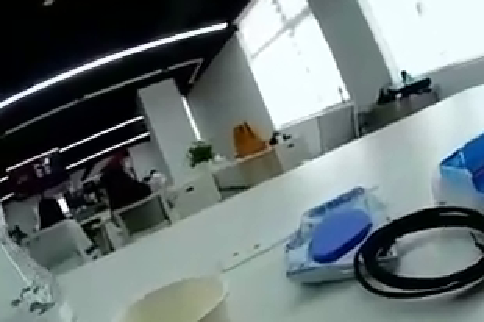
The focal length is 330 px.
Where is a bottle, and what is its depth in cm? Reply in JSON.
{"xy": [16, 297], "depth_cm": 12.8}
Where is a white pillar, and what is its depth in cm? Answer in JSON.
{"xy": [161, 102], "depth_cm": 529.0}
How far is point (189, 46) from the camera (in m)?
5.012
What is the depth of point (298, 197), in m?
0.698
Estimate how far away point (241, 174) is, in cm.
348.5
